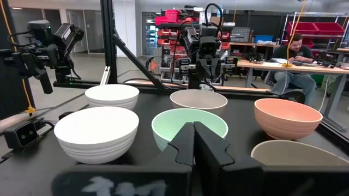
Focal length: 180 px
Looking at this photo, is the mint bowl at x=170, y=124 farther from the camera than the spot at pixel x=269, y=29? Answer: No
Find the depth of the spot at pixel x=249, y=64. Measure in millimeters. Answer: 2198 millimeters.
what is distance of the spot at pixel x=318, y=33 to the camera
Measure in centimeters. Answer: The spot at pixel x=318, y=33 sits about 337.6 centimeters away.
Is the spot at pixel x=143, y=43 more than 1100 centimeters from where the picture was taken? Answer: No
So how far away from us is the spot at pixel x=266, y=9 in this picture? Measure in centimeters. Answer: It's 388.4 centimeters away.
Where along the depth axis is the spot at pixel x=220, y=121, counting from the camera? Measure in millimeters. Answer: Somewhere near 378 millimeters.
